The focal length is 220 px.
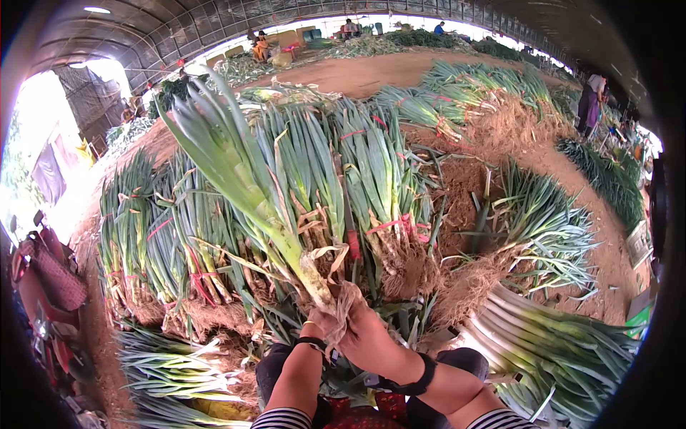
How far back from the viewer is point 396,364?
201 mm

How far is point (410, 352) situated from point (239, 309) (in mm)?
757

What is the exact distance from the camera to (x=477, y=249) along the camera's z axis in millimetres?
938

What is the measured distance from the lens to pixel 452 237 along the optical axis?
102.3 cm

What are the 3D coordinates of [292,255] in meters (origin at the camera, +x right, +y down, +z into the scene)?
(-0.046, 0.052, 0.237)

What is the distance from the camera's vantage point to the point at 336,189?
33.67 inches

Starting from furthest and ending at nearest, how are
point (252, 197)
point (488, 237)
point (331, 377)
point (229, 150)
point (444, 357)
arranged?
point (488, 237)
point (331, 377)
point (444, 357)
point (229, 150)
point (252, 197)

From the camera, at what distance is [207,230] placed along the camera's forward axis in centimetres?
83.4

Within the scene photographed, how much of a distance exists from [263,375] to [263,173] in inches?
16.14

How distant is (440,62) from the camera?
1789 mm

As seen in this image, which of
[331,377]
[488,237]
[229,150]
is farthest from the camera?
[488,237]

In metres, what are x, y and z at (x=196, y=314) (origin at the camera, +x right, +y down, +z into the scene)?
(-0.546, 0.417, 0.671)

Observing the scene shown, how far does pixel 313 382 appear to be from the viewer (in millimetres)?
320

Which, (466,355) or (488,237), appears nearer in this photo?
(466,355)

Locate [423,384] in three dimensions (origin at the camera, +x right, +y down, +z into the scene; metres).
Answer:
(0.116, 0.226, 0.197)

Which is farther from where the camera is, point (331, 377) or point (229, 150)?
point (331, 377)

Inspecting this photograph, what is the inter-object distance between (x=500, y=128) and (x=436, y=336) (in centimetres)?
173.0

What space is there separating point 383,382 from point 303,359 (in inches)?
7.14

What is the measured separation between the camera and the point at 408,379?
0.20 metres

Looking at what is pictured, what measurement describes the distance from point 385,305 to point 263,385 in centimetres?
52.0

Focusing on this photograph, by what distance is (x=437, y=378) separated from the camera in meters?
0.20

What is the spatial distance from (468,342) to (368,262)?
0.47 meters
